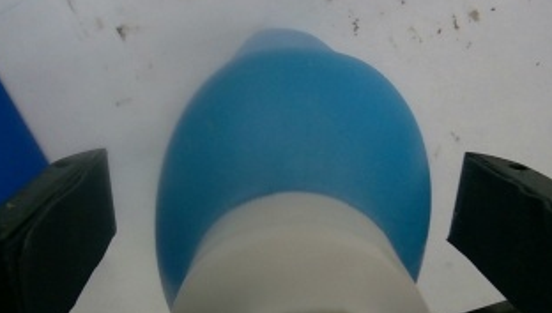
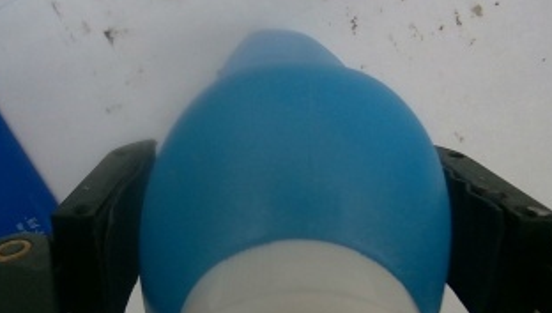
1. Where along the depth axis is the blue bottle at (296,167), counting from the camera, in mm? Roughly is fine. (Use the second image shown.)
~67 millimetres
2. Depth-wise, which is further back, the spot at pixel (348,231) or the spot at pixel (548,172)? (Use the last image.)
the spot at pixel (548,172)
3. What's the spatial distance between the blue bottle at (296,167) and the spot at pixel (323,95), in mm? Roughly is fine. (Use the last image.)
~16 millimetres
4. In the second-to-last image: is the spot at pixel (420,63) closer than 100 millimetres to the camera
no
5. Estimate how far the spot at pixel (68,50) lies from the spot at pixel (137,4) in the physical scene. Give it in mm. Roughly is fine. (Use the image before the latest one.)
~51 millimetres
